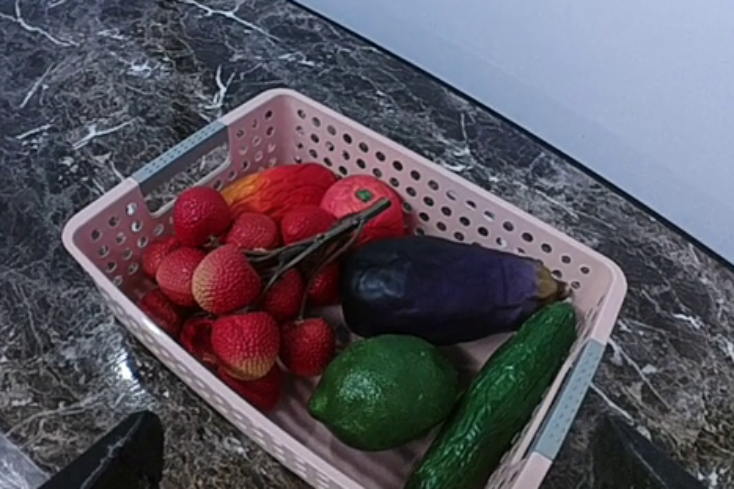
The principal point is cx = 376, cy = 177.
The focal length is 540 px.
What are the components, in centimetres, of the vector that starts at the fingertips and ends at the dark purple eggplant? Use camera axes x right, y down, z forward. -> [3.6, 1.4, 21.4]
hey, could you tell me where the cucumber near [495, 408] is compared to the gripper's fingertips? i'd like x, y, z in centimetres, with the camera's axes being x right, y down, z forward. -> [6.7, 7.6, 18.1]
